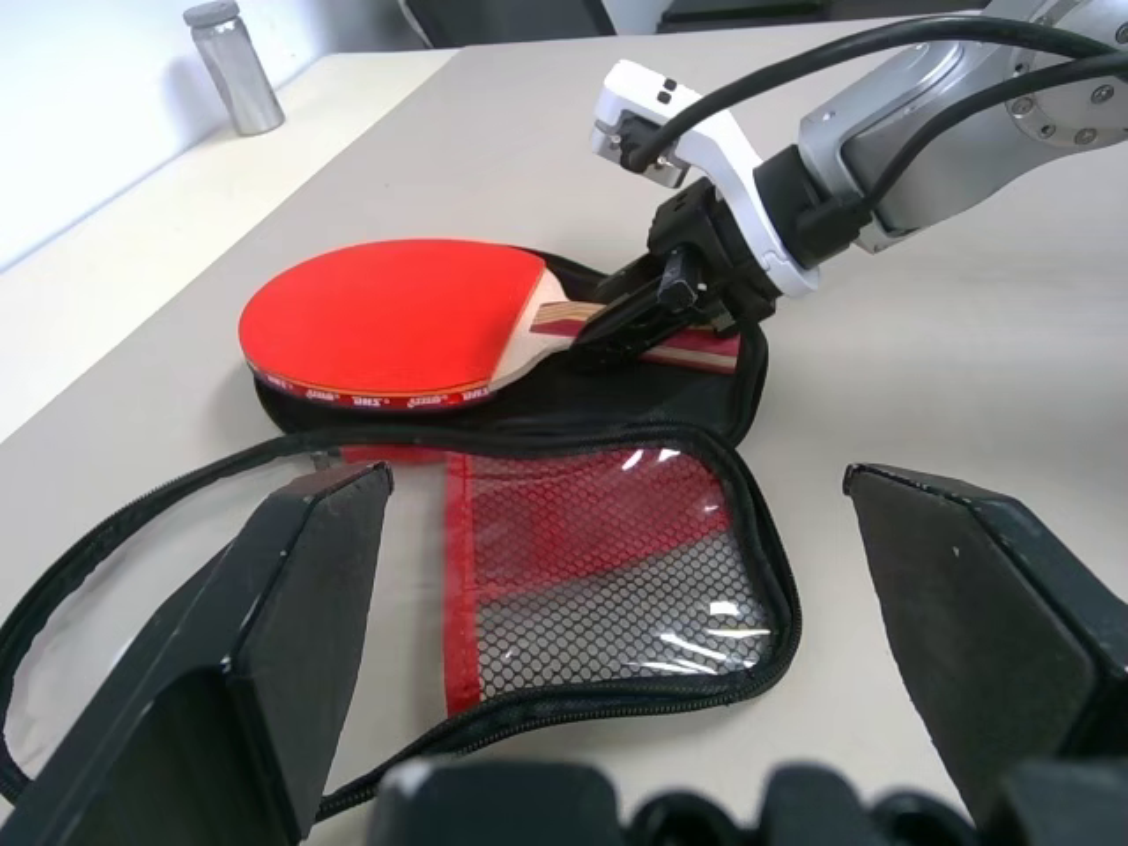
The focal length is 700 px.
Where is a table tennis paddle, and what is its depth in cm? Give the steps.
Position in the image: (385, 325)
Edges: (240, 325), (582, 325)
Size in the image = 582 - 240 = 342 px
Real size: about 17.5 cm
Distance = focal length * real size / size in the image = 700 * 17.5 / 342 = 35.8 cm
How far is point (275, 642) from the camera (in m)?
0.064
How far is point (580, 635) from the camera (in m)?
0.232
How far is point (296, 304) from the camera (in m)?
0.368
